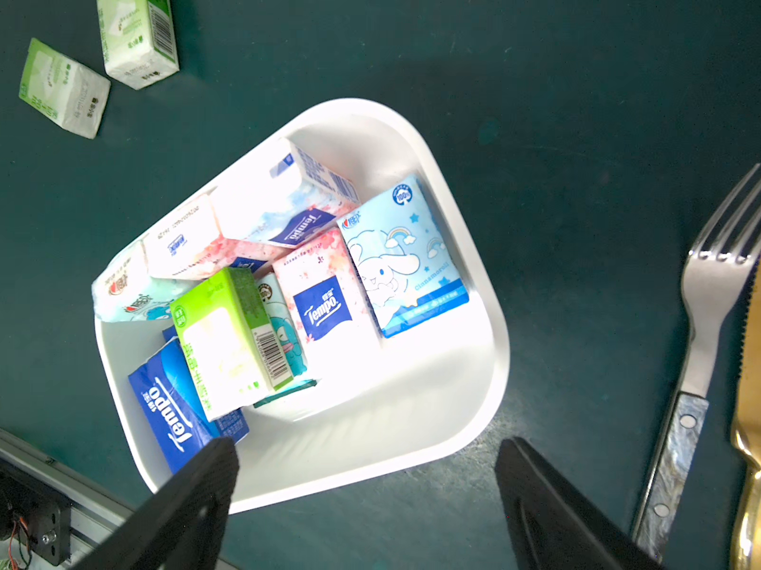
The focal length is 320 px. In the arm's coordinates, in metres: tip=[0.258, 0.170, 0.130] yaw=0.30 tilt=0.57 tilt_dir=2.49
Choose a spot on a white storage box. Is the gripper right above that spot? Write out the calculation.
White storage box: at (421, 408)
Spot straight below the gripper: (426, 362)
Offset right in the image ≈ 0.000 m
Offset up in the image ≈ -0.021 m
Image right, in the arm's axes = (cos(yaw), sin(yaw)) = (cos(0.30), sin(0.30)) = (0.955, 0.296)
Image up, in the arm's axes = (-sin(yaw), cos(yaw)) = (-0.296, 0.955)
Move = offset right × image right + offset up × image up = 0.000 × (0.955, 0.296) + (-0.021) × (-0.296, 0.955) = (0.006, -0.020) m
Goal = tip + move = (0.258, 0.170) + (0.006, -0.020) = (0.264, 0.150) m
Length of the move = √(0.006² + (-0.020)²) = 0.021 m
Lined up (within 0.02 m)? 0.021 ≥ 0.02, so no
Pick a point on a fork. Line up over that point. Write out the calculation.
Fork: at (722, 260)
Spot straight below the gripper: (426, 362)
Offset right in the image ≈ 0.144 m
Offset up in the image ≈ 0.061 m
Image right, in the arm's axes = (cos(yaw), sin(yaw)) = (cos(0.30), sin(0.30)) = (0.955, 0.296)
Image up, in the arm's axes = (-sin(yaw), cos(yaw)) = (-0.296, 0.955)
Move = offset right × image right + offset up × image up = 0.144 × (0.955, 0.296) + 0.061 × (-0.296, 0.955) = (0.119, 0.101) m
Goal = tip + move = (0.258, 0.170) + (0.119, 0.101) = (0.377, 0.271) m
Length of the move = √(0.119² + 0.101²) = 0.156 m
Already lined up (within 0.02 m)? 0.156 ≥ 0.02, so no
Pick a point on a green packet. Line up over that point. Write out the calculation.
Green packet: at (62, 88)
Spot straight below the gripper: (426, 362)
Offset right in the image ≈ -0.310 m
Offset up in the image ≈ 0.204 m
Image right, in the arm's axes = (cos(yaw), sin(yaw)) = (cos(0.30), sin(0.30)) = (0.955, 0.296)
Image up, in the arm's axes = (-sin(yaw), cos(yaw)) = (-0.296, 0.955)
Move = offset right × image right + offset up × image up = -0.310 × (0.955, 0.296) + 0.204 × (-0.296, 0.955) = (-0.356, 0.103) m
Goal = tip + move = (0.258, 0.170) + (-0.356, 0.103) = (-0.098, 0.273) m
Length of the move = √((-0.356)² + 0.103²) = 0.371 m
Already lined up (within 0.02 m)? 0.371 ≥ 0.02, so no
